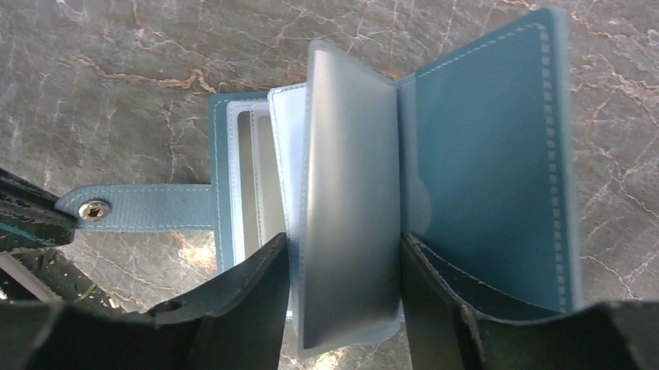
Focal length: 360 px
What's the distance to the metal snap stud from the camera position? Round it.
14cm
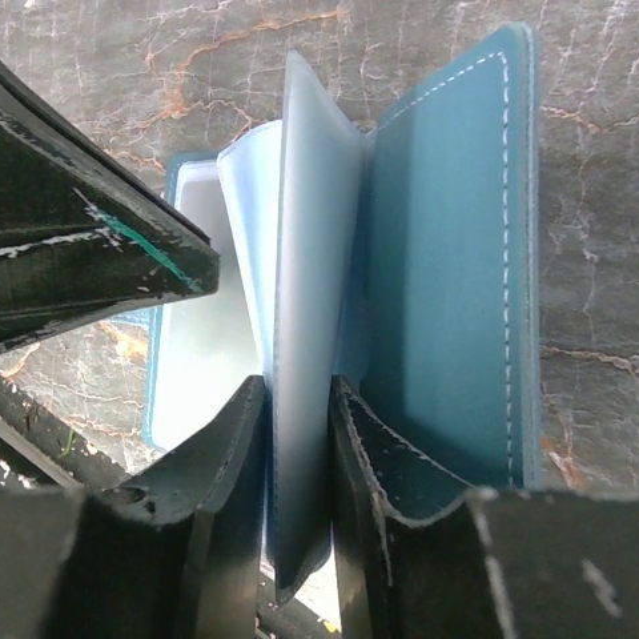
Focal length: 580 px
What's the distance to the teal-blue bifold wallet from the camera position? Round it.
12cm
